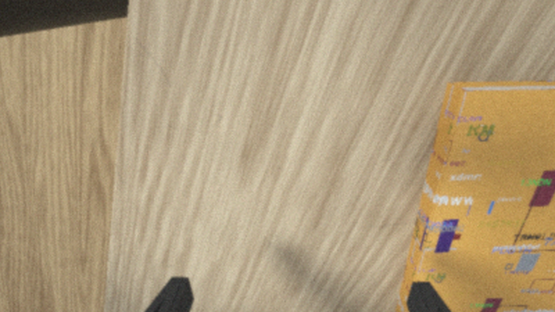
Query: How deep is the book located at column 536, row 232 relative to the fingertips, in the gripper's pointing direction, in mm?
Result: 46 millimeters
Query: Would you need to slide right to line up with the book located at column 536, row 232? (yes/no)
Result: yes
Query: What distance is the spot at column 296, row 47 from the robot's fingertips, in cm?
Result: 9.6 centimeters
